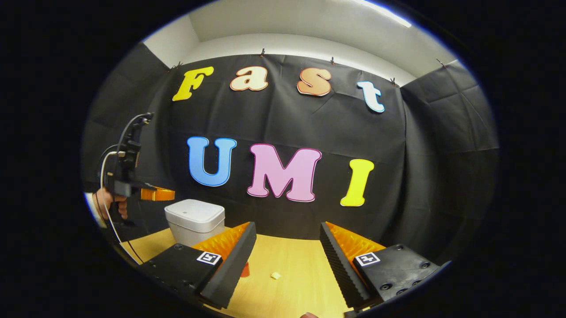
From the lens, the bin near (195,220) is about 360 mm away.
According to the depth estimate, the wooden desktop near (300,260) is 596 mm from the camera.
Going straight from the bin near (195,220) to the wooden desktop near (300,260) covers 595 mm.
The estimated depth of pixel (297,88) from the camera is 791 mm.
